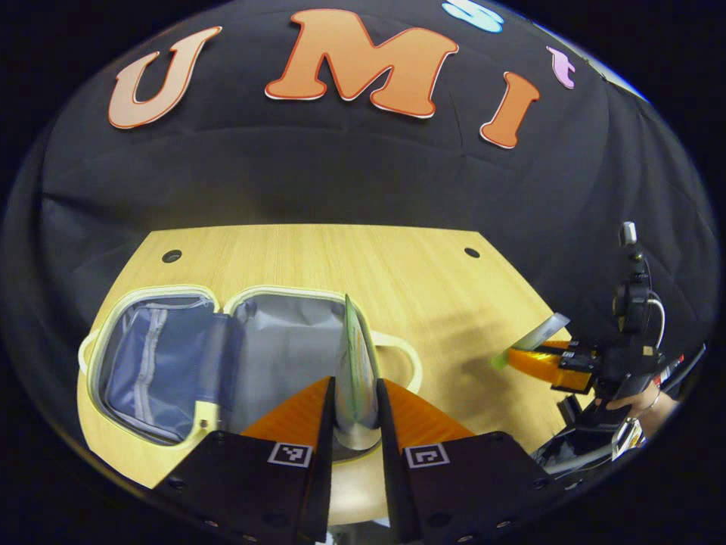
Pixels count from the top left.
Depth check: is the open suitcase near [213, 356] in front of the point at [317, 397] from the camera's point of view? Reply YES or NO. NO
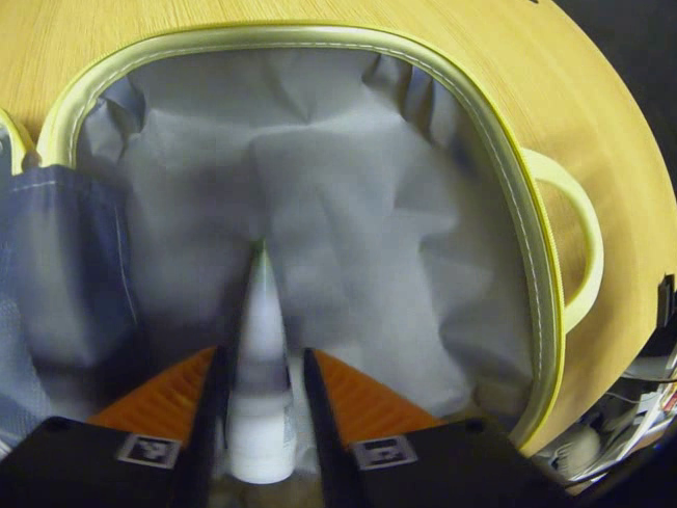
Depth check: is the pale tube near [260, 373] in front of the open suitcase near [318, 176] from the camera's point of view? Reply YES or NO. YES
